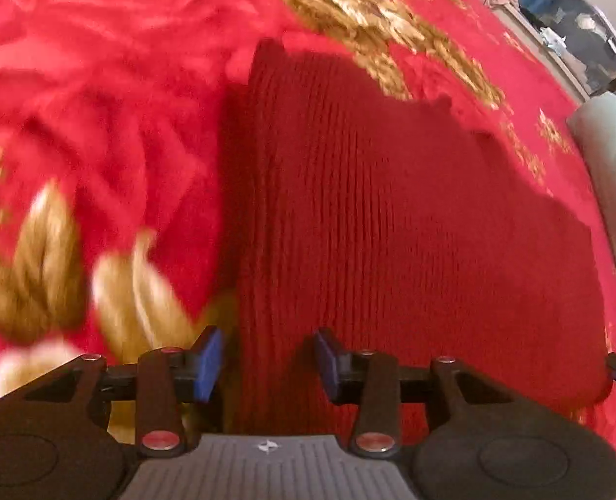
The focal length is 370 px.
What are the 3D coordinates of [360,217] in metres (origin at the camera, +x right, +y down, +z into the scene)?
(0.028, -0.017, 0.193)

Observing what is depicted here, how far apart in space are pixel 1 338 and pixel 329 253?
0.17 m

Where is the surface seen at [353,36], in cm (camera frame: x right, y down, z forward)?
(6.1, -26.1, 39.3)

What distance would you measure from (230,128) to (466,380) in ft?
0.71

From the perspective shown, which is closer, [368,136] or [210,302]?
[210,302]

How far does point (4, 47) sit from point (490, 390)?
34.2cm

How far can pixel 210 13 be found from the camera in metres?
0.28

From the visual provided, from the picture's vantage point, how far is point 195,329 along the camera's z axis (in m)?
0.18

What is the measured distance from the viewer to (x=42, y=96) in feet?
0.57

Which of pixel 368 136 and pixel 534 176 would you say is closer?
pixel 368 136

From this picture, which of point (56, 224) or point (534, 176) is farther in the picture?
point (534, 176)

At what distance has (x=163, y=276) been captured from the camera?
185 millimetres

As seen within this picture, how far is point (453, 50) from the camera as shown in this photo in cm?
57.5

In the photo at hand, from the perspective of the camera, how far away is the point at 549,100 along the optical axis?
95.8 centimetres

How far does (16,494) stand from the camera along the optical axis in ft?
0.11

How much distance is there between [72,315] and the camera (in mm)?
153

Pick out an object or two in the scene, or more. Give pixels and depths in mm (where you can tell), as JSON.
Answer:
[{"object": "blanket", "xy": [93, 81], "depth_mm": 196}, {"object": "dark red knitted garment", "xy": [402, 223]}]

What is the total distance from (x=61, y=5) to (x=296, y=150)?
0.26 metres
